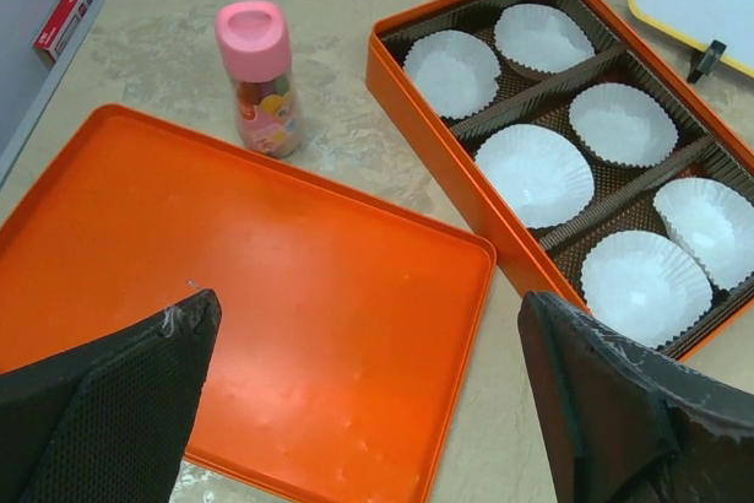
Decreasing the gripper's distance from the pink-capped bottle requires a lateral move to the left.
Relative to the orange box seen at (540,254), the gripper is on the left.
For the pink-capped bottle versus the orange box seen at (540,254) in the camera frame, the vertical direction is up.
